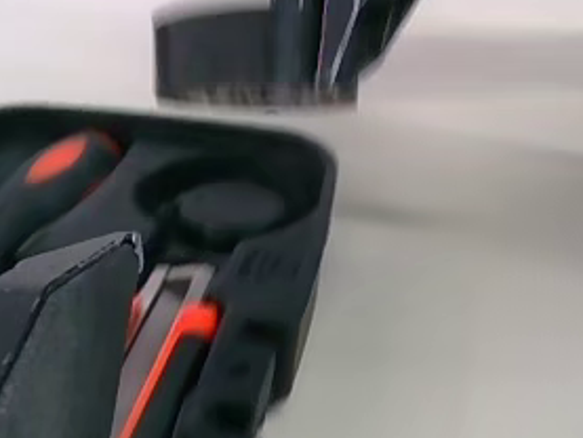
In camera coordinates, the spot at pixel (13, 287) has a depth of 3.2 in.
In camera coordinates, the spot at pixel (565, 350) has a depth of 9.0 in.
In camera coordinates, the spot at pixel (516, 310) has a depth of 9.7 in.
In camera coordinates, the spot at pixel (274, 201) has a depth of 10.4 in.
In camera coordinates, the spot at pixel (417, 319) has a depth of 9.5 in.
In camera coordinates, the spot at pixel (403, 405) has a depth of 8.4 in.
